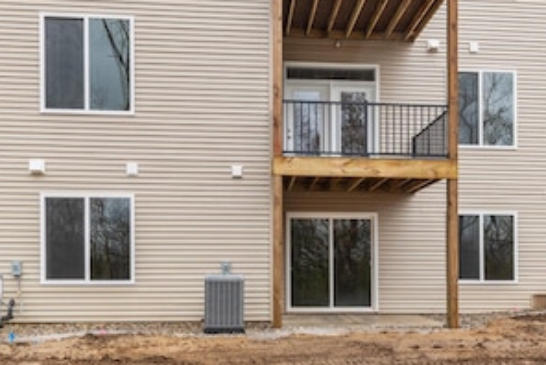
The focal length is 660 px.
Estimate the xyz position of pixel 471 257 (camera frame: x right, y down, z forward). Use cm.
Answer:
(368, 135, 1235)

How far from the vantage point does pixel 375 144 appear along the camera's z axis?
38.7 ft

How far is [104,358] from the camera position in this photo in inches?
327

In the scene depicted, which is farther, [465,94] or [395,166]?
[465,94]

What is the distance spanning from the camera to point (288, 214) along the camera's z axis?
11.7 metres

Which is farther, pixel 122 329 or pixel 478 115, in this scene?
pixel 478 115

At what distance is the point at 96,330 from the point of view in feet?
33.4

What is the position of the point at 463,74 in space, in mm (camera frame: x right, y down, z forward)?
(3619, -2054, 12229)

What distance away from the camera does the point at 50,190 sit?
416 inches

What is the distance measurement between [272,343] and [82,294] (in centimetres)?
338

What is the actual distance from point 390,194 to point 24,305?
6.34 meters

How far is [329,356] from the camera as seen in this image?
27.2ft

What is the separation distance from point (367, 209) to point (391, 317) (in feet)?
6.19

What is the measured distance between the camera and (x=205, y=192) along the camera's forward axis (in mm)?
10744

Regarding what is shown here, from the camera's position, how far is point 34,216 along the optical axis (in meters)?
10.6

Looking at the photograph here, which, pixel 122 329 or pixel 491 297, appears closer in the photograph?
pixel 122 329

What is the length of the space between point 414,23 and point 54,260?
719cm

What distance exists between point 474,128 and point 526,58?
1.71 m

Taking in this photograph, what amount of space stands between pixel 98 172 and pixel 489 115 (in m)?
7.19

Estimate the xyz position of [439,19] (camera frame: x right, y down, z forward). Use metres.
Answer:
(3.14, -3.07, 12.03)

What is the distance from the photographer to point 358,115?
1181 cm
